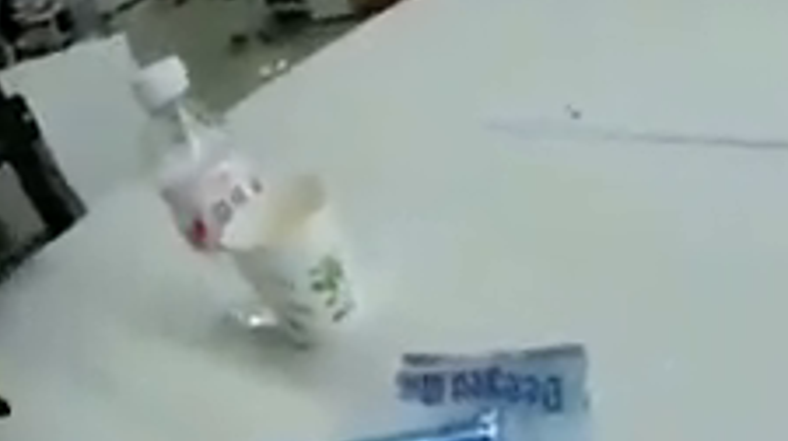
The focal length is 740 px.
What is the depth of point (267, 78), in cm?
378.2
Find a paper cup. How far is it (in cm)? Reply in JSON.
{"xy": [285, 239], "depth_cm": 38.3}
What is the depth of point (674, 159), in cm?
49.8
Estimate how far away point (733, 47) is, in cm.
63.1
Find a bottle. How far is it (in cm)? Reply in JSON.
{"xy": [204, 180], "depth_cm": 40.9}
